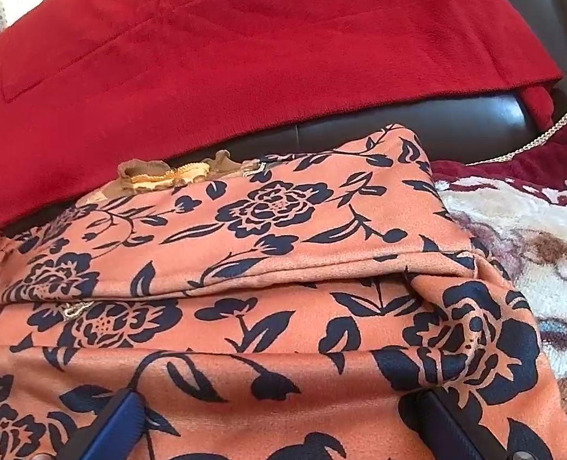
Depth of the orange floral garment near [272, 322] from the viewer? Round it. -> Approx. 0.14 metres
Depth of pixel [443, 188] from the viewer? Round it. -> Approx. 0.26 metres
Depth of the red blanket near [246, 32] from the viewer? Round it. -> Approx. 0.39 metres
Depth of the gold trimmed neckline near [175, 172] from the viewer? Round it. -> Approx. 0.35 metres
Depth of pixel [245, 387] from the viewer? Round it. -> Approx. 0.10 metres
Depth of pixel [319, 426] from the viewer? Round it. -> Approx. 0.09 metres
